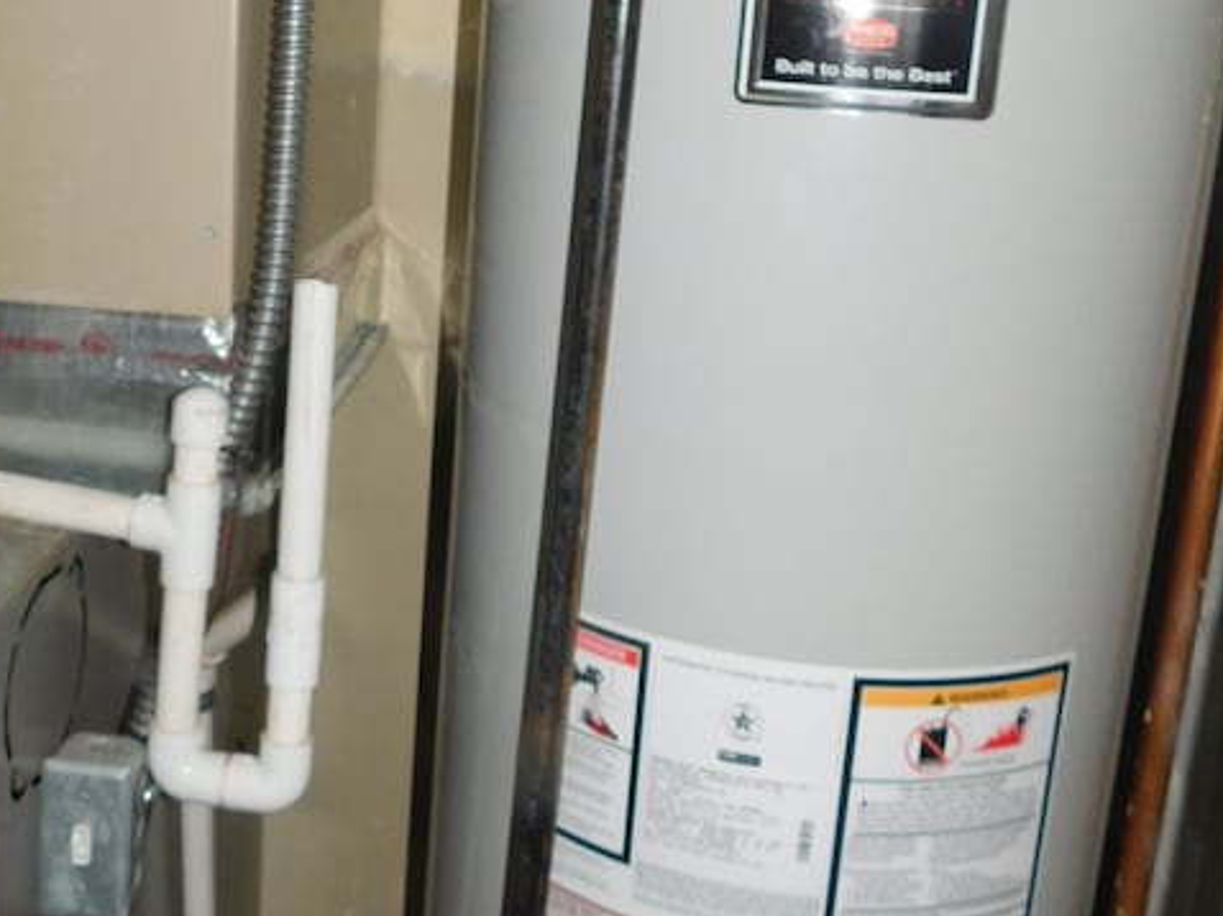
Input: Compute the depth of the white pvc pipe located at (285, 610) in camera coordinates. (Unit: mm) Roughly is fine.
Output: 1062 millimetres
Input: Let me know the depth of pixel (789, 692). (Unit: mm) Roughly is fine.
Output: 970 millimetres
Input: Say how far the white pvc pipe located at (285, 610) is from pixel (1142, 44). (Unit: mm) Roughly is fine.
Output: 610 millimetres
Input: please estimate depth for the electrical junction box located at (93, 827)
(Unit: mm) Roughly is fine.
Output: 1013 millimetres
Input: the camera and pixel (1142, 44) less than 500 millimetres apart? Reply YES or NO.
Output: NO
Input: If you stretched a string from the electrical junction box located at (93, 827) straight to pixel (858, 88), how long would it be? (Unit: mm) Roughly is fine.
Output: 627 millimetres
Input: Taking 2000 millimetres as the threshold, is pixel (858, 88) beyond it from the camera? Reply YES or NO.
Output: NO
